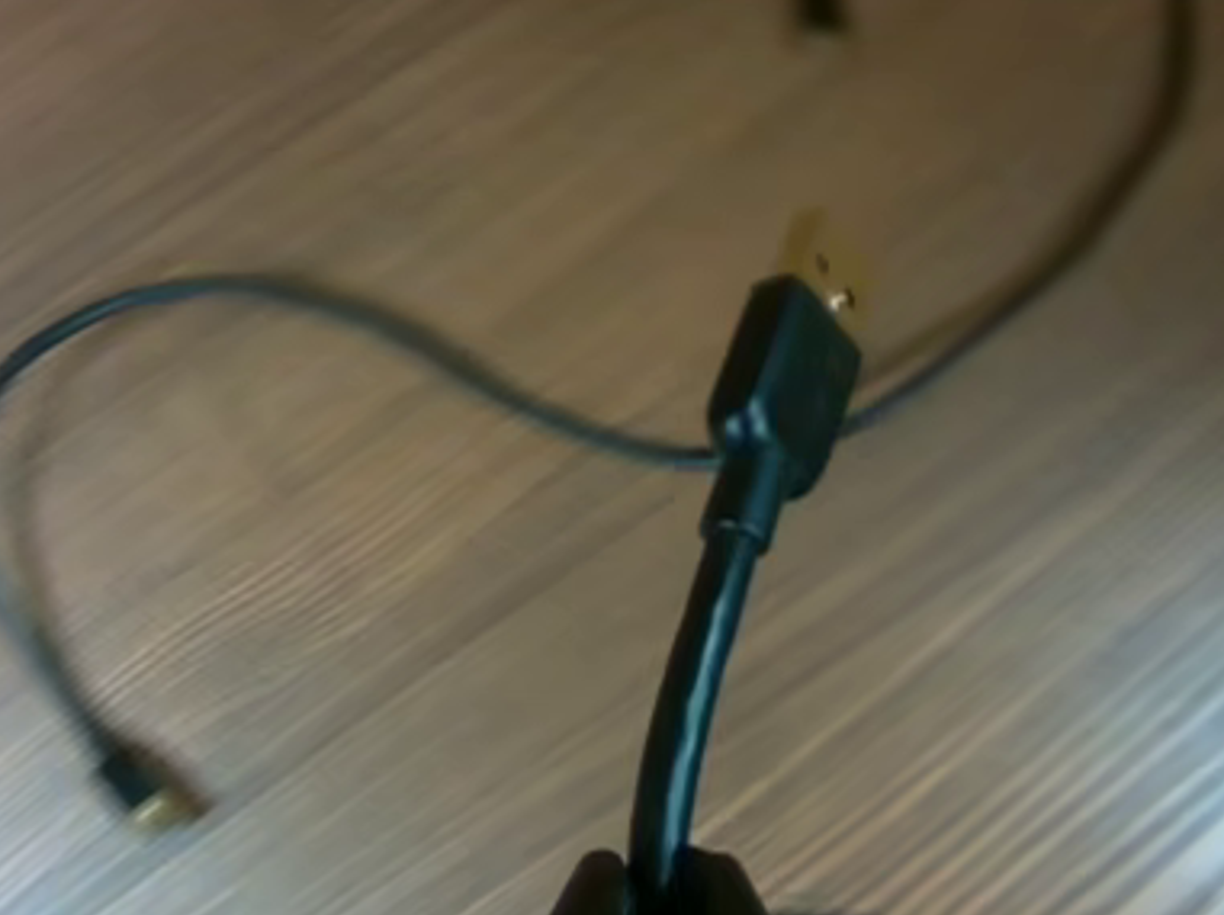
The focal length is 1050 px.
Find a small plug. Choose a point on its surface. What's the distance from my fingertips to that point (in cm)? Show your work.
Where the fingertips would meet: at (661, 903), depth: about 9.5 cm
Small plug: at (149, 791), depth: about 32.1 cm
Forward = object depth - fingertip depth = 32.1 - 9.5 = 22.6 cm
Right of the fingertips: about -15.9 cm
Down from the fingertips: about 4.9 cm
Straight-line distance = sqrt(forward^2 + right^2 + down^2) = sqrt(22.6^2 + (-15.9)^2 + 4.9^2) = 28.1 cm
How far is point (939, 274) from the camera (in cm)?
35.5
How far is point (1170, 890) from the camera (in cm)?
34.1
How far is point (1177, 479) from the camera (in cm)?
35.2
